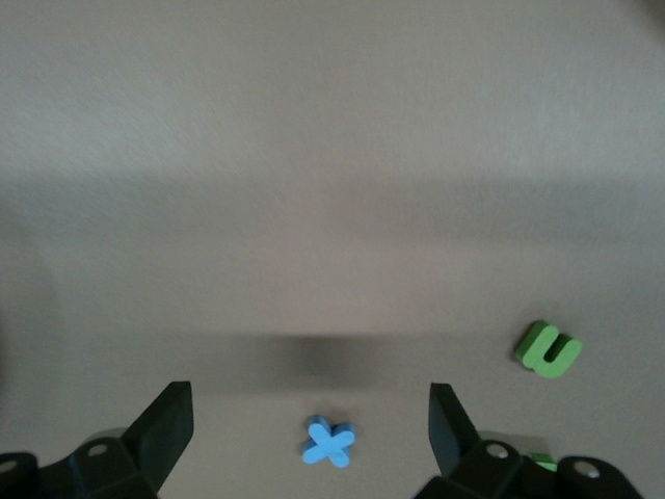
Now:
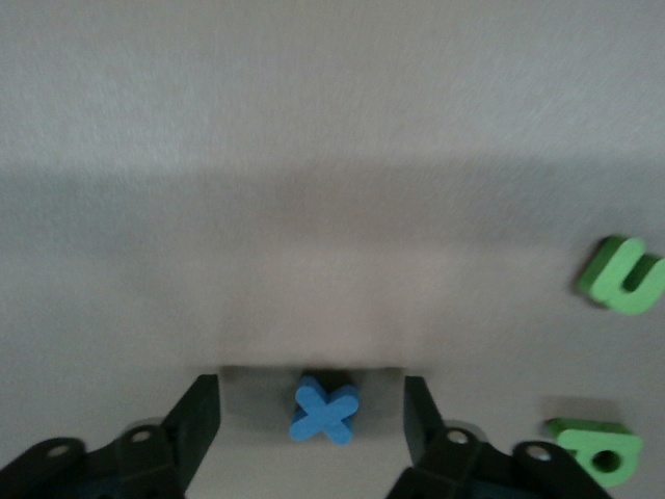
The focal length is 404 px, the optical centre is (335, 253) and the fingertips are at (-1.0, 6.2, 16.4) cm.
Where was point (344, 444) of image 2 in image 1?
[343, 466]
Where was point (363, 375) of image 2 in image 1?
[360, 416]
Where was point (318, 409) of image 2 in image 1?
[325, 440]
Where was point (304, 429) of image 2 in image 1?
[314, 455]
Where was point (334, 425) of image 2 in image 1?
[336, 452]
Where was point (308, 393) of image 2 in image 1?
[318, 429]
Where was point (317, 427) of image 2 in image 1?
[323, 454]
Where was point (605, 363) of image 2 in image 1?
[535, 410]
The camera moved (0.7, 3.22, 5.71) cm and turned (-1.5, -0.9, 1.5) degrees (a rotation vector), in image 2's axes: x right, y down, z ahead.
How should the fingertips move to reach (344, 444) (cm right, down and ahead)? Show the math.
Match in image 1: (343, 466)
Lens distortion: small
Corrected for the turn = (343, 466) rotated by (1.5, 0.9, -1.5) degrees = (355, 452)
Shift in x = 355 - 344 = 11 px
Pixels from centre = 355 - 335 = 20 px
Depth = (focal length · move right - pixels from centre · move ahead) / shift = (404 · 0.7 - 20 · 5.71) / 11 = (282.8 - 114.2) / 11 = 168.6 / 11 = 15.3 cm
Right of the camera = (x - centre x) · depth / focal length = (344 - 335) · 15.3 / 404 = 0.3 cm
Down from the camera = (y - centre y) · depth / focal length = (444 - 253) · 15.3 / 404 = 7.2 cm
Offset = (right, down, depth) - fingertips = (0.3, 7.2, 15.3) - (-1.0, 6.2, 16.4) = (1.3, 1.0, -1.1) cm
Would closing now pinch that exact spot? maybe
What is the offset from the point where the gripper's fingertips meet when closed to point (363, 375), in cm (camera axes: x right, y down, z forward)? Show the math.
Match in image 1: (360, 416)
Lens distortion: small
Corrected for the turn = (360, 416) rotated by (1.5, 0.9, -1.5) degrees = (370, 403)
Shift in y = 403 - 375 = 28 px
Pixels from centre = 403 - 253 = 150 px
Depth = (focal length · move down - pixels from centre · move ahead) / shift = (404 · 3.22 - 150 · 5.71) / 28 = (1300.88 - 856.5) / 28 = 444.38 / 28 = 15.9 cm
Right of the camera = (x - centre x) · depth / focal length = (363 - 335) · 15.9 / 404 = 1.1 cm
Down from the camera = (y - centre y) · depth / focal length = (375 - 253) · 15.9 / 404 = 4.8 cm
Offset = (right, down, depth) - fingertips = (1.1, 4.8, 15.9) - (-1.0, 6.2, 16.4) = (2.1, -1.4, -0.5) cm
Would closing now pinch that exact spot? maybe
